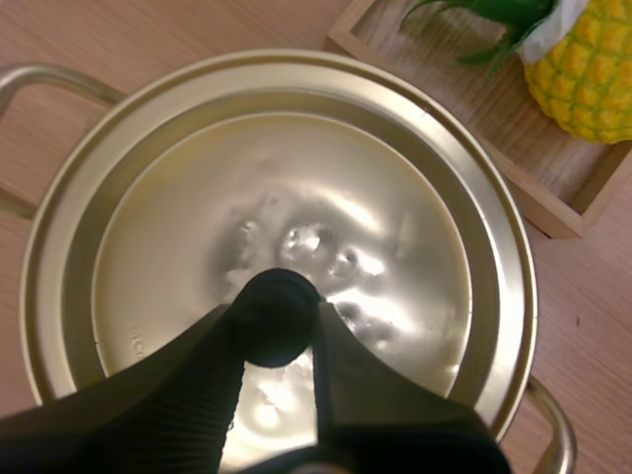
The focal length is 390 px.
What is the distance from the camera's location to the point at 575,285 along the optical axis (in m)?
0.212

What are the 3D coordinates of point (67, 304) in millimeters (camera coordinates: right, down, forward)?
(-82, 22, 127)

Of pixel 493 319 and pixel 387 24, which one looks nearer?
pixel 493 319

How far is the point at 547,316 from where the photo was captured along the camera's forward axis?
211 millimetres

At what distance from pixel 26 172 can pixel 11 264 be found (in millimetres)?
48

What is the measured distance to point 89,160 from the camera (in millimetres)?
125

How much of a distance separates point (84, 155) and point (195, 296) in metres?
0.059

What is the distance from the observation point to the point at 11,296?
0.197 m

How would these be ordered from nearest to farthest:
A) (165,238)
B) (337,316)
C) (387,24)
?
(337,316)
(165,238)
(387,24)

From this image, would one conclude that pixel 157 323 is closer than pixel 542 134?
Yes

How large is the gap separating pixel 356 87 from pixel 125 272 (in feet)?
0.338

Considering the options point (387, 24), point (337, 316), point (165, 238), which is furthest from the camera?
point (387, 24)

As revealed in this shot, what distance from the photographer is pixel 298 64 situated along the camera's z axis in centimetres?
12.8

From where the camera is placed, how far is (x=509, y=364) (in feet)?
0.432

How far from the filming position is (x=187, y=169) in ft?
0.451

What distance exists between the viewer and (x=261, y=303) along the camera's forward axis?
121 mm

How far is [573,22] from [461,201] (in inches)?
3.67

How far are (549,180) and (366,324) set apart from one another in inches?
5.41

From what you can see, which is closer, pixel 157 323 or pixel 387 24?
pixel 157 323

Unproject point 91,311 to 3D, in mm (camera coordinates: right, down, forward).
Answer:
(-77, 26, 132)

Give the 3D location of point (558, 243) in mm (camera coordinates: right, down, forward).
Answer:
(135, 4, 211)

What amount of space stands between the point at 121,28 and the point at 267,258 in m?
0.154

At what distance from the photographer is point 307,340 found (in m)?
0.123
